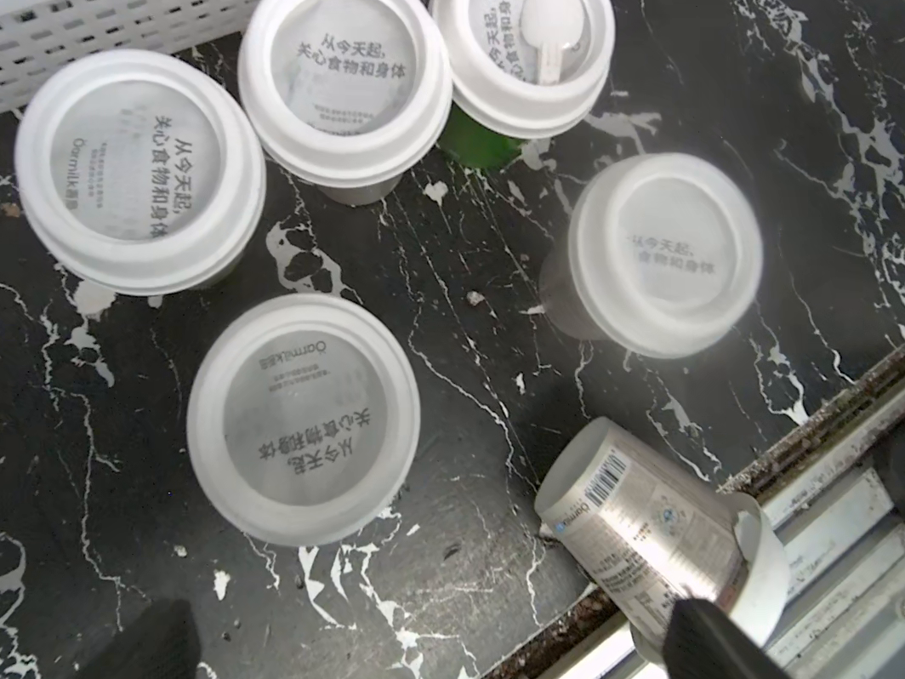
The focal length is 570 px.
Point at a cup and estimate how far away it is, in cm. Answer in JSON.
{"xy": [344, 58], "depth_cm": 19.9}
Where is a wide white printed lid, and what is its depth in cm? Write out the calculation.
Location: (304, 402)
Opposite edges: (187, 419), (419, 419)
Size in pixels = 419 - 187 = 232 px
Actual size ≈ 7.0 cm
Depth = focal length · actual size / size in pixels = 570 · 7.0 / 232 = 17.2 cm
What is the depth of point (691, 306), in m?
0.206
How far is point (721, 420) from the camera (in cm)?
28.2
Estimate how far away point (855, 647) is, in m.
0.273
